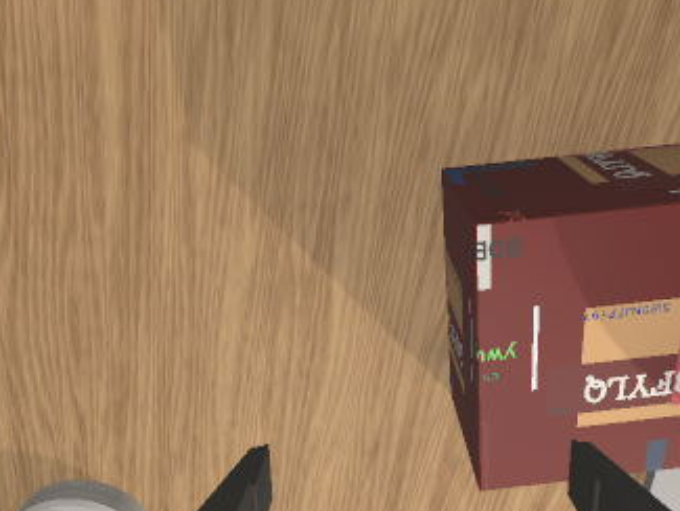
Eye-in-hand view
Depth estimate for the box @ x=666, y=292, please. About 267 millimetres
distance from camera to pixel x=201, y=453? About 410 millimetres
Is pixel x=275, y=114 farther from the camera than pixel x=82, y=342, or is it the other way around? Pixel x=82, y=342
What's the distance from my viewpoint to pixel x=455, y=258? About 317 millimetres
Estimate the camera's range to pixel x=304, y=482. About 422 millimetres
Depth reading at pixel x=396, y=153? About 332 millimetres
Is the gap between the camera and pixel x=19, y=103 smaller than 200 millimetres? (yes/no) No
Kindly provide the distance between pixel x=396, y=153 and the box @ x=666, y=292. About 151 millimetres
